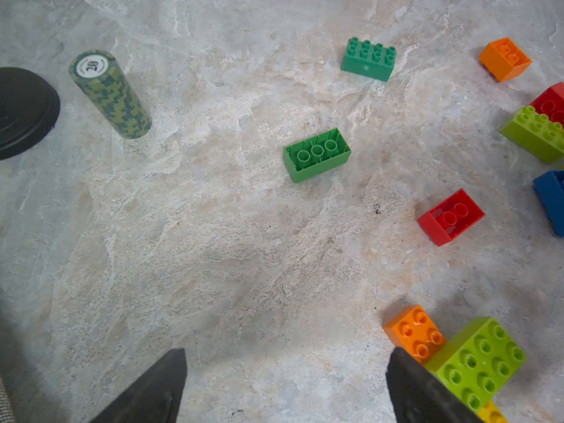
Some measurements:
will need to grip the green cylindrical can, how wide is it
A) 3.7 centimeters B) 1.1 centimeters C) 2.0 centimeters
A
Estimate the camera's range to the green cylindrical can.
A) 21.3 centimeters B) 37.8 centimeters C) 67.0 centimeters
A
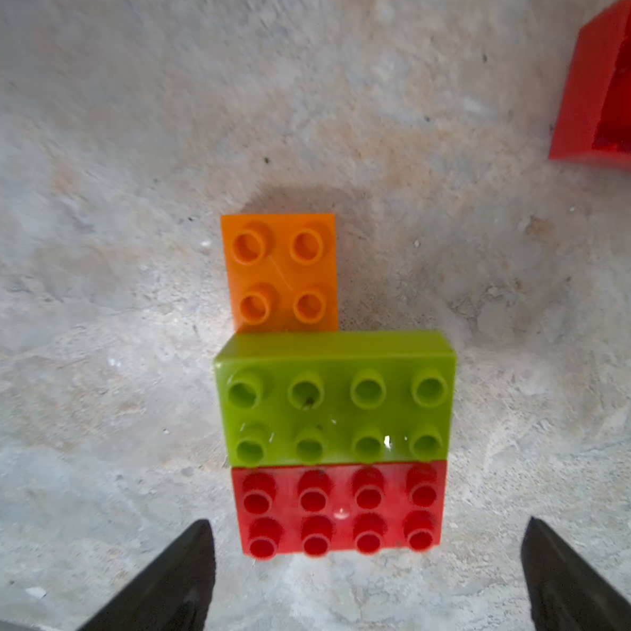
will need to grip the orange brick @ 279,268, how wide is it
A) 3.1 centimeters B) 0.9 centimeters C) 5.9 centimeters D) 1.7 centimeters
A
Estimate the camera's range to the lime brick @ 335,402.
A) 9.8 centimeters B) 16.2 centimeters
A
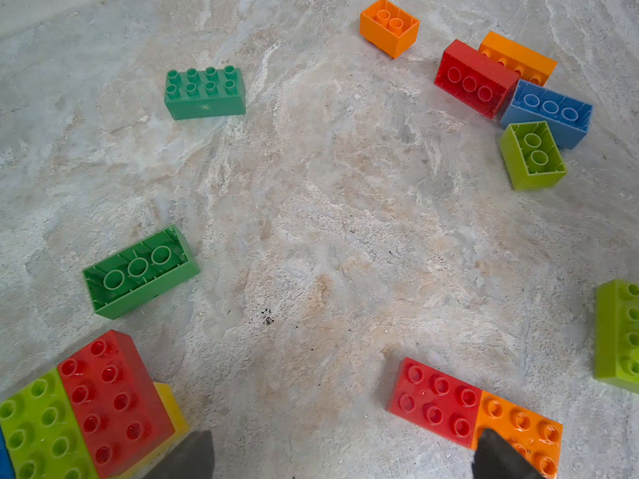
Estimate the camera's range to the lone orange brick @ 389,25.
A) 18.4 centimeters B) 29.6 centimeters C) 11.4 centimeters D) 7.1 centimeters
B
